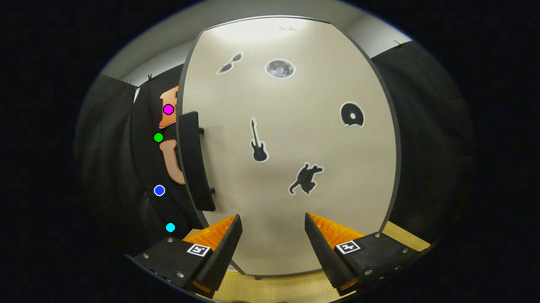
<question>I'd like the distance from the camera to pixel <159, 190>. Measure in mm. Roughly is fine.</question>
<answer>775 mm</answer>
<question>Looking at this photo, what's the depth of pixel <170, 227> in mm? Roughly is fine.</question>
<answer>727 mm</answer>
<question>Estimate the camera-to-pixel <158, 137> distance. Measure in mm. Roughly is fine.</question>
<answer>753 mm</answer>
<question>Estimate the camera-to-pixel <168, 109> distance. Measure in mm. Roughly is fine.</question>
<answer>737 mm</answer>
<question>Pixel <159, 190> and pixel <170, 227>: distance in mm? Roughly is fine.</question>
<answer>366 mm</answer>
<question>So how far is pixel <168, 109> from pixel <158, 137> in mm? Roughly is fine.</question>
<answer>249 mm</answer>
